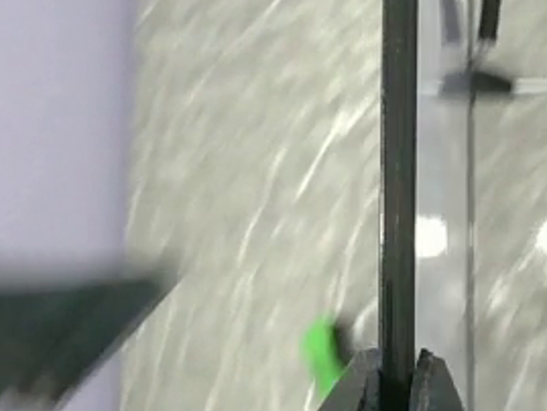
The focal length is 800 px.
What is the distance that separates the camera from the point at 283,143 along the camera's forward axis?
69.8 cm

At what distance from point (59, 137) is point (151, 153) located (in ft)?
0.343

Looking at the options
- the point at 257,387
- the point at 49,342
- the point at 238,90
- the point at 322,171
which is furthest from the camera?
the point at 238,90

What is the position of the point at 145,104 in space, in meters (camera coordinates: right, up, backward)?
(-0.133, 0.106, -0.911)

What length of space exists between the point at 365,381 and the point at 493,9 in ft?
1.456

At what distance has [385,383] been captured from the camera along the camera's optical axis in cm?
12.2

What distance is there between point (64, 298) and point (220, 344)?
1.177 ft

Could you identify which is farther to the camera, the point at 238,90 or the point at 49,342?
the point at 238,90

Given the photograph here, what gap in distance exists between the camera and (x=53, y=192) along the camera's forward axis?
0.913 meters

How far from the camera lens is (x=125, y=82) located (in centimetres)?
96.4

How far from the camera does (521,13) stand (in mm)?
501

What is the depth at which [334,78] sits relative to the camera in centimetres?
65.1

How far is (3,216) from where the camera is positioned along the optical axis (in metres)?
0.883

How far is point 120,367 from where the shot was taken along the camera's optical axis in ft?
2.983

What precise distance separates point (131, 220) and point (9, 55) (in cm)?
20.5

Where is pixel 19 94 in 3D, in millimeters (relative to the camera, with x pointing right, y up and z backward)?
(-257, 112, -901)

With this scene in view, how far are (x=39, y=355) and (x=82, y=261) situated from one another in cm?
53.7

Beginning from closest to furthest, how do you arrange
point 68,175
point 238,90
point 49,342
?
1. point 49,342
2. point 238,90
3. point 68,175

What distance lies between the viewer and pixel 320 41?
0.670 m

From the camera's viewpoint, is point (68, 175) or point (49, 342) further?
point (68, 175)

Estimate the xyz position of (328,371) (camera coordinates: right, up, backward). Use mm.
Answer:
(41, -123, -590)

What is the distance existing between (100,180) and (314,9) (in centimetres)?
36.8

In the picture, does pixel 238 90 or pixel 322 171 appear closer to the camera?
pixel 322 171
